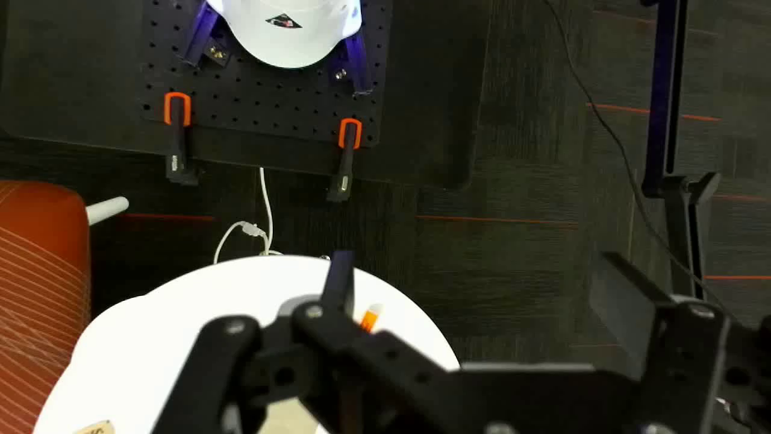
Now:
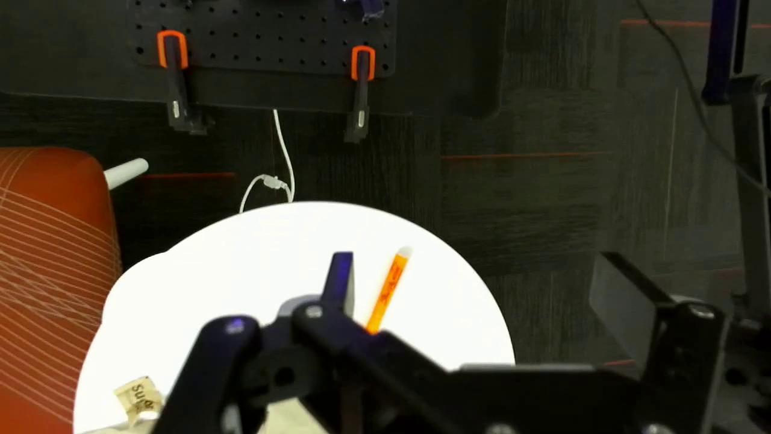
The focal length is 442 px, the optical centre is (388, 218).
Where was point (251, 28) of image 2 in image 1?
[251, 95]
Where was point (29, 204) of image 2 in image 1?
[7, 236]
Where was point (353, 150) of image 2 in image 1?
[333, 204]
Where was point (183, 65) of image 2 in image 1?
[185, 123]
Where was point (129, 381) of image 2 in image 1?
[88, 425]
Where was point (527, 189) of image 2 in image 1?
[497, 252]
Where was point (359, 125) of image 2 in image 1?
[342, 189]
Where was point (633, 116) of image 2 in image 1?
[596, 191]
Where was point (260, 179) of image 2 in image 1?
[239, 226]
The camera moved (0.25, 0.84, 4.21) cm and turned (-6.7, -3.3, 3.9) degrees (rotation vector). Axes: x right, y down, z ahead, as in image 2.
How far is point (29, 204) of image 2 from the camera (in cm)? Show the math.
Same point in image 1: (7, 236)
Lens distortion: small
With the camera's turn undone = (7, 236) rotated by (6.7, 3.3, -3.9) degrees = (50, 208)
Shift in x = 50 - 29 = 21 px
Pixels from centre = 50 - 388 = -338 px
Depth = (focal length * move right - pixels from centre * move ahead) / shift = (442 * 0.25 - (-338) * 4.21) / 21 = (110.5 - (-1422.98)) / 21 = 1533.48 / 21 = 73.0 cm
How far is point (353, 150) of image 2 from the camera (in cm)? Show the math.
Same point in image 1: (333, 204)
Lens distortion: small
With the camera's turn undone = (333, 204) rotated by (6.7, 3.3, -3.9) degrees = (356, 155)
Shift in y = 155 - 150 = 5 px, too small to triangulate
Depth by eye ~ 131.3 cm
